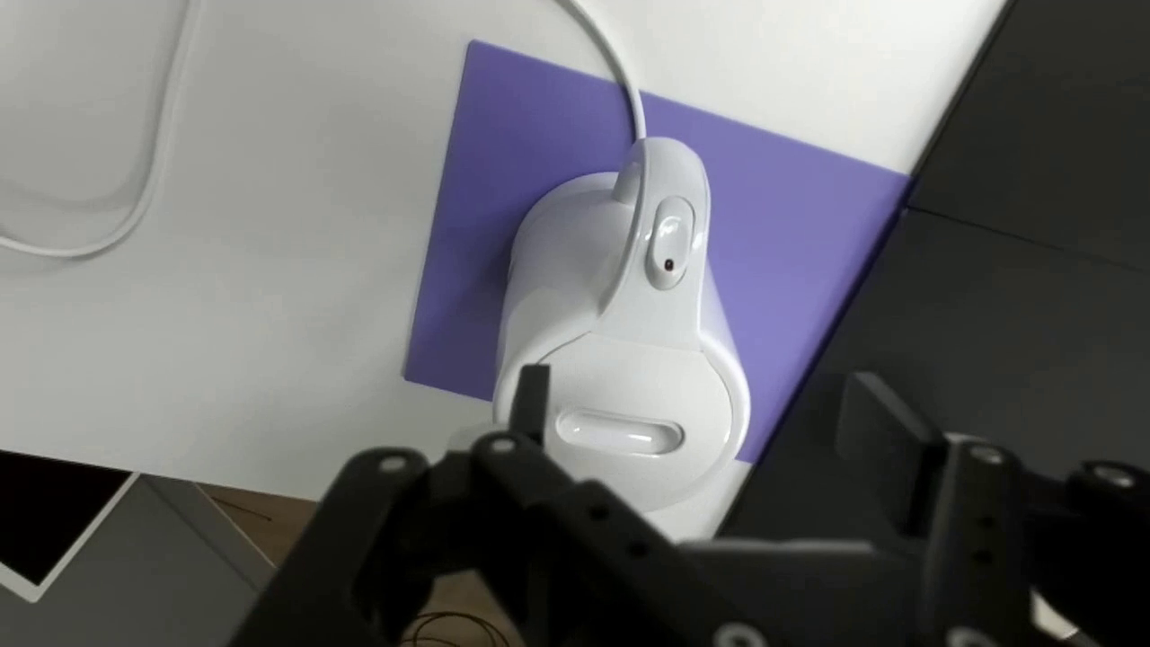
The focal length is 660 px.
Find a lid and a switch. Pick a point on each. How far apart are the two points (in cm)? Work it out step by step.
Lid: at (638, 395), depth ≈ 30.4 cm
Switch: at (673, 238), depth ≈ 27.3 cm
Gap across the image ≈ 7.0 cm
Depth gap = 30.4 − 27.3 = 3.1 cm
Distance = √(gap across the image² + depth gap²) = √(7.0² + 3.1²) = 7.7 cm
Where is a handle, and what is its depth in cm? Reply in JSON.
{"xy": [668, 174], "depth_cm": 28.7}
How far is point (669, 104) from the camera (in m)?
0.41
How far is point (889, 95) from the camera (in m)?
0.41
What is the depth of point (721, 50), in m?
0.40
